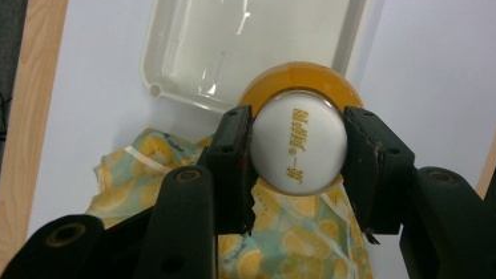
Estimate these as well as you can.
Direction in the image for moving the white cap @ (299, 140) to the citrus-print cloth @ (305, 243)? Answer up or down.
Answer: down
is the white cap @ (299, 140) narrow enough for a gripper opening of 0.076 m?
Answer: yes
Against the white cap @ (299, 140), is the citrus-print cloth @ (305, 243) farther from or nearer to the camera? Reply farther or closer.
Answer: farther
